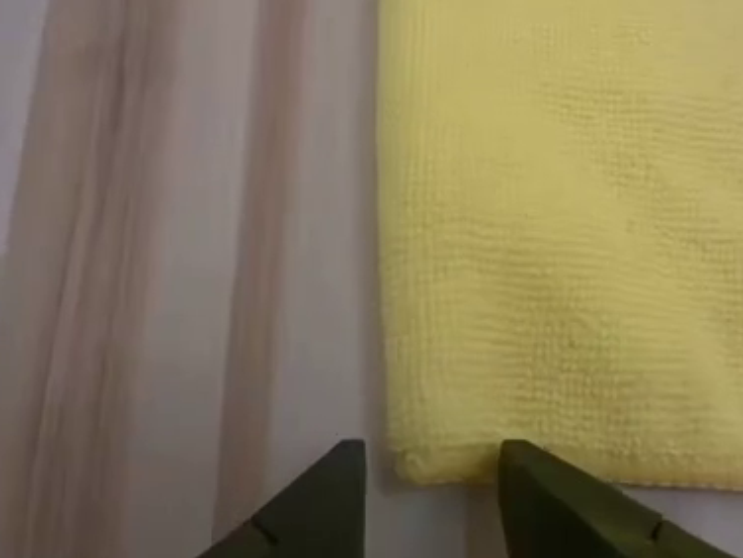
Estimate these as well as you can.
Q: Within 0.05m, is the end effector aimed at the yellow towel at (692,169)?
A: No
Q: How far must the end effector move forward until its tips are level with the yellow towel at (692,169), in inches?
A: 1.6
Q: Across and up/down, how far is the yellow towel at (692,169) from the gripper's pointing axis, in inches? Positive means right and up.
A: [2.2, 1.8]
